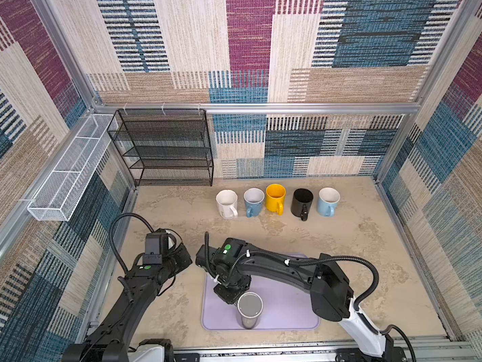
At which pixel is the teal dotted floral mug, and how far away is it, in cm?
(254, 197), 107.0 cm
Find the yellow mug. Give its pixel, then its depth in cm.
(275, 194), 104.7 cm
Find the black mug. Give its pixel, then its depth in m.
(301, 200), 1.024 m
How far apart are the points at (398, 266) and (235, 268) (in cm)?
69.6
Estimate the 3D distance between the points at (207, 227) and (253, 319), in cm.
44.5
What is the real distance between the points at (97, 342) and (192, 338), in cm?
43.0
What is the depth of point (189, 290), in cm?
89.4
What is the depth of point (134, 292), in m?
0.54
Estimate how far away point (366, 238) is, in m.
1.03
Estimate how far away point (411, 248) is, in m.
1.05
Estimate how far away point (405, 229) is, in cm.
108.9
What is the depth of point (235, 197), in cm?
102.6
